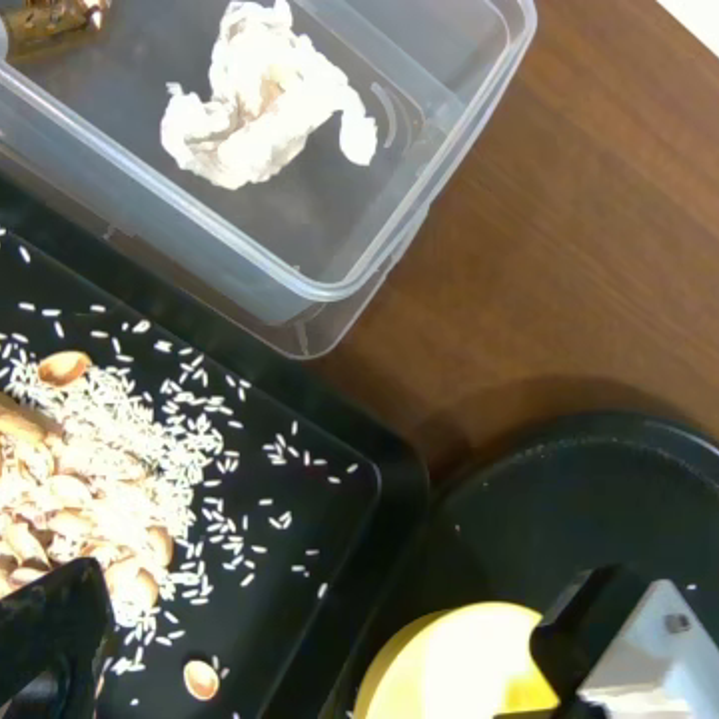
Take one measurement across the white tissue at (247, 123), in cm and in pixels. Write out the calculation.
Real span ~ 8.0 cm
Edge pixels: (190, 171), (326, 60)
Span in the image = sqrt((326 - 190)**2 + (171 - 60)**2) = 176 px
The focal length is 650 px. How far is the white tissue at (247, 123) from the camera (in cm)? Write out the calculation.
Distance from the camera = focal length * real span / span in the image = 650 * 8.0 / 176 = 29.5 cm
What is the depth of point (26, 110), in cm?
22.1
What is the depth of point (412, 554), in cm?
33.1
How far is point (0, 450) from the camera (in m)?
0.262
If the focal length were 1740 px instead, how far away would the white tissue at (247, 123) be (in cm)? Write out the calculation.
Distance from the camera = focal length * real span / span in the image = 1740 * 8.0 / 176 = 79.1 cm
